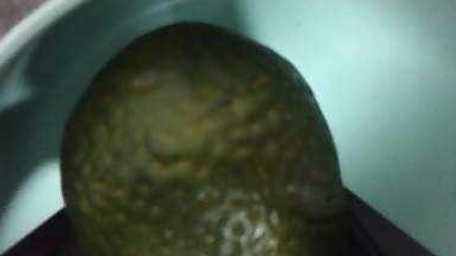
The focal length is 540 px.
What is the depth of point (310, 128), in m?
0.097
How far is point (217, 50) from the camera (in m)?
0.098
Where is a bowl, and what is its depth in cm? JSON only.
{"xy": [419, 77], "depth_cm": 15.3}
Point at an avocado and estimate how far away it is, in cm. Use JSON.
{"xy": [204, 190], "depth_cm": 8.5}
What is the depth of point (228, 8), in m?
0.144
